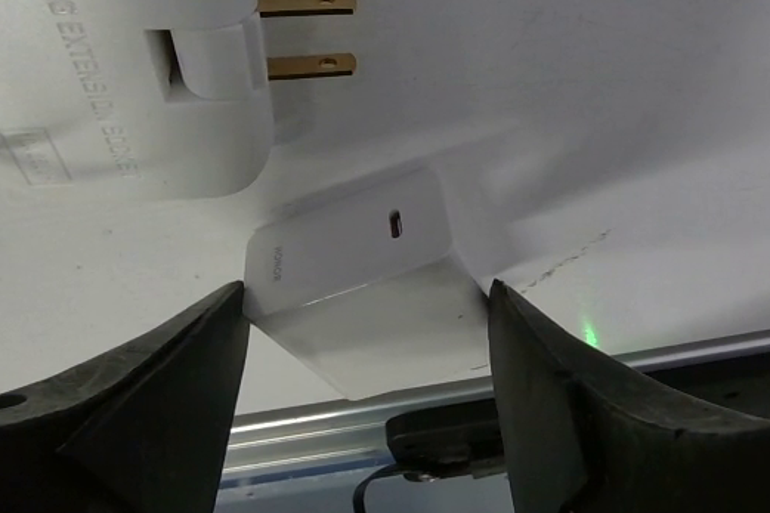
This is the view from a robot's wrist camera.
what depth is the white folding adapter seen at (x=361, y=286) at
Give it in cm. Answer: 13 centimetres
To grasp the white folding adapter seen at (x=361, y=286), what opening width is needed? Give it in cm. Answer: 5 centimetres
